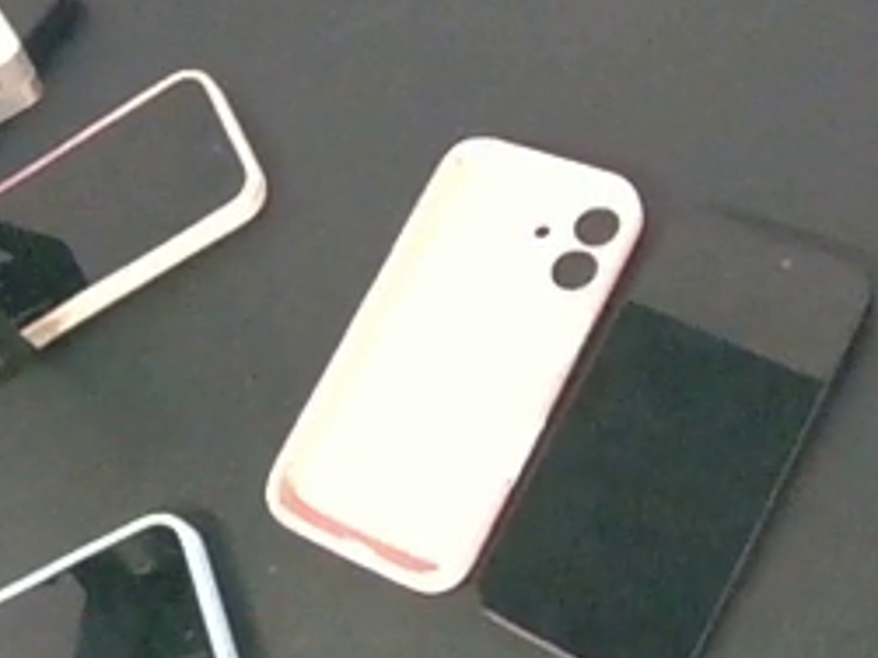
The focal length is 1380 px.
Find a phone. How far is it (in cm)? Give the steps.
Location: (404, 453)
Edge pixels: (352, 557), (555, 157)
Apparent size = sqrt((555 - 352)**2 + (557 - 157)**2) = 449 px
Physical size ~ 15.2 cm
Depth = focal length * physical size / apparent size = 1380 * 15.2 / 449 = 46.7 cm
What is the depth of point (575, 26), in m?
0.51
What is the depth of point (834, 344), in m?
0.41
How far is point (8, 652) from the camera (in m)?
0.46
